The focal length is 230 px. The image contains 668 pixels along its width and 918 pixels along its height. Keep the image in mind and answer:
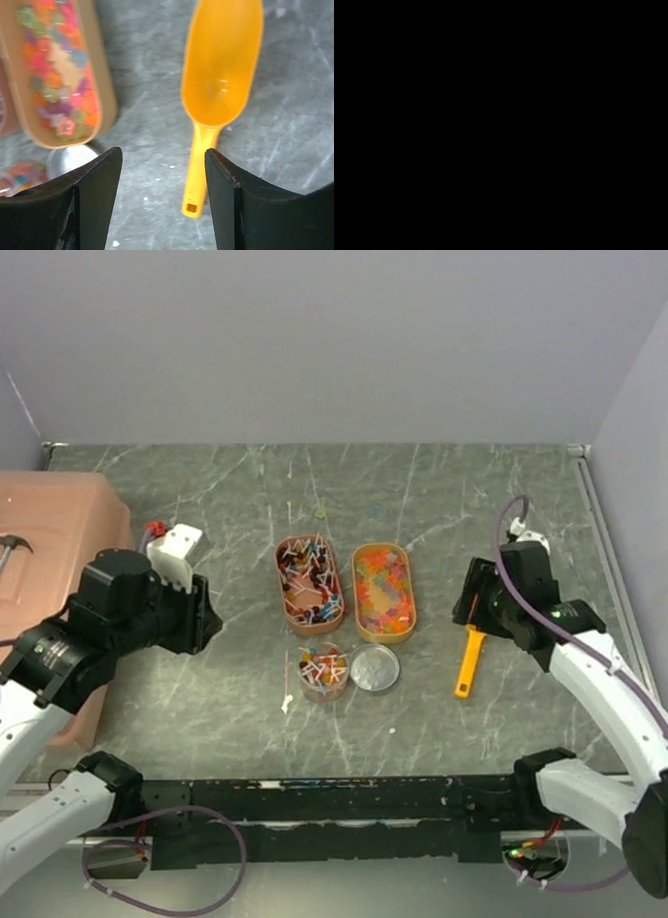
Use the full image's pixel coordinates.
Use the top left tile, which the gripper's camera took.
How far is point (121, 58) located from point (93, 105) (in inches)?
2.44

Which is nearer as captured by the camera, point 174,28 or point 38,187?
point 38,187

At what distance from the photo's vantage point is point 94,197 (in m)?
0.099

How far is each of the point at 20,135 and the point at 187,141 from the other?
0.234 m

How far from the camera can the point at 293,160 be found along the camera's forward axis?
0.230 m

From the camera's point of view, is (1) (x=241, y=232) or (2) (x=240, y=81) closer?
(1) (x=241, y=232)

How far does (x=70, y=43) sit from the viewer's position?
0.252 metres

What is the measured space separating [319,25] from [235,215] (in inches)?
8.38

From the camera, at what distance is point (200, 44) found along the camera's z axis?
184mm

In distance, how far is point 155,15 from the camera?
24.1cm

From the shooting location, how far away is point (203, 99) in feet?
0.667

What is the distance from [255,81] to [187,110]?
3.13 inches

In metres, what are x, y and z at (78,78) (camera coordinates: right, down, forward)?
(-0.104, -0.054, 0.268)

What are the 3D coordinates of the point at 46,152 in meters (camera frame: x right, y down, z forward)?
(-0.163, 0.037, 0.309)

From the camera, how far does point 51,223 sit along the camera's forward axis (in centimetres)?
6.4

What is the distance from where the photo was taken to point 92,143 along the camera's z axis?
0.289m

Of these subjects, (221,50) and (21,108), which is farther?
(21,108)
